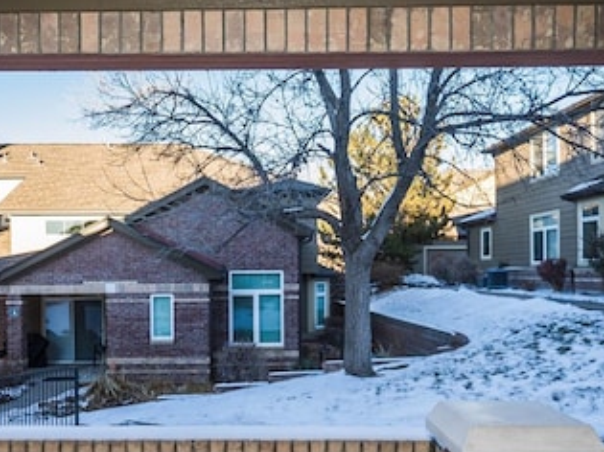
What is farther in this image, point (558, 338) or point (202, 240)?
point (202, 240)

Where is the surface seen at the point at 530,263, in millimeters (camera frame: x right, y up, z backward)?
(8924, -1529, -28021)

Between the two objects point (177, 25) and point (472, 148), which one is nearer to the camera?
point (177, 25)

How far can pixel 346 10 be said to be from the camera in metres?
3.37

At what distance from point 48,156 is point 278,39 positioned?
86.2 feet

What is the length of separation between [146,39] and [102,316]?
20281 mm

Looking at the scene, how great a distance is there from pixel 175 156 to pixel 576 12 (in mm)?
11045

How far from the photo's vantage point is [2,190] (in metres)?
28.1

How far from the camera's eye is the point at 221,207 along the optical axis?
20025mm

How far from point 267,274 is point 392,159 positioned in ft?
19.5

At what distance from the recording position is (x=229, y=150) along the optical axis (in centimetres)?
1327

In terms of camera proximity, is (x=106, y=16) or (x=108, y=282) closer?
(x=106, y=16)

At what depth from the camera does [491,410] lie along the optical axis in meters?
3.37

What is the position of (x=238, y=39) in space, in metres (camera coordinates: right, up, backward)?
(-0.31, 0.88, -3.34)

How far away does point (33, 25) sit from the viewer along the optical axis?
3.31m

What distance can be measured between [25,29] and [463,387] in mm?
9644

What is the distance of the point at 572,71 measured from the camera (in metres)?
12.0

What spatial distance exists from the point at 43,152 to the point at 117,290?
11.7m

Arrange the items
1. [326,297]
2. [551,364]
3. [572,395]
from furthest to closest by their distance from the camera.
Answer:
[326,297] → [551,364] → [572,395]

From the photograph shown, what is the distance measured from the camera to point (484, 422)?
3104mm

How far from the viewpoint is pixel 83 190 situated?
83.1 ft

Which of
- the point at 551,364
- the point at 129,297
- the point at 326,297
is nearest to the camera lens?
the point at 551,364

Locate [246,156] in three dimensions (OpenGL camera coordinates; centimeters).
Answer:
(-109, 132, -1337)
